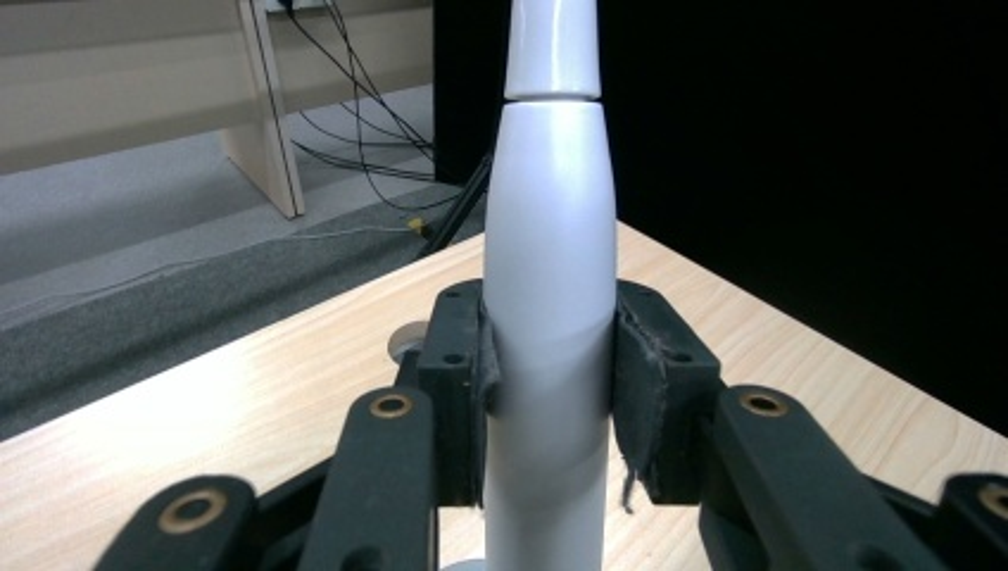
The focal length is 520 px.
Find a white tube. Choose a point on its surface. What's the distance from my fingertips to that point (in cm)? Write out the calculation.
Where the fingertips would meet: pixel (550, 315), depth ~ 11.2 cm
White tube: pixel (550, 208), depth ~ 8.5 cm
Forward = object depth - fingertip depth = 8.5 - 11.2 = -2.7 cm
Right of the fingertips ~ -0.3 cm
Down from the fingertips ~ -1.9 cm
Straight-line distance = sqrt(forward**2 + right**2 + down**2) = sqrt((-2.7)**2 + (-0.3)**2 + (-1.9)**2) = 3.3 cm
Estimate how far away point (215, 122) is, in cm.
133.8
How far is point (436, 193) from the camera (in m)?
1.786
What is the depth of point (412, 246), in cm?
157.1
